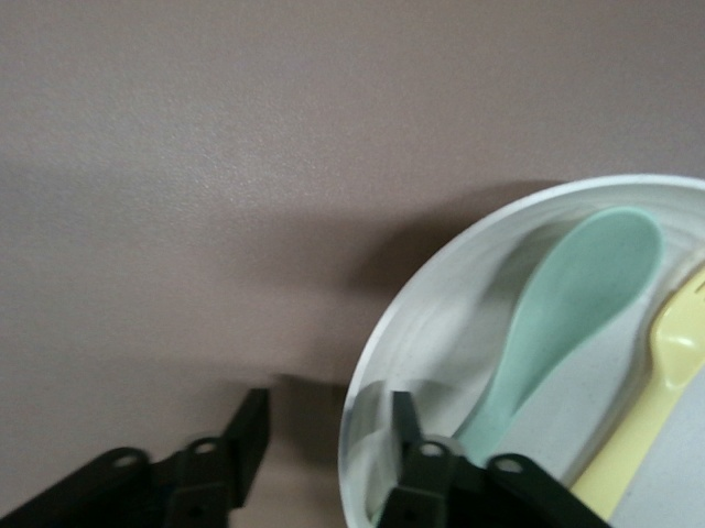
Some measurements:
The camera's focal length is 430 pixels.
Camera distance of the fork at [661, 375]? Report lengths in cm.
approximately 16.2 cm
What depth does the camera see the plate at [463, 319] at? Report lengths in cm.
approximately 15.8 cm
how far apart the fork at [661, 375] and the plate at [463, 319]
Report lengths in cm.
approximately 8.0 cm
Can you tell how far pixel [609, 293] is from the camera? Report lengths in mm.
approximately 156 mm
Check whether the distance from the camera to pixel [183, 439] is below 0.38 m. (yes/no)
yes
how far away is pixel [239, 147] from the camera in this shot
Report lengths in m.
approximately 0.151 m
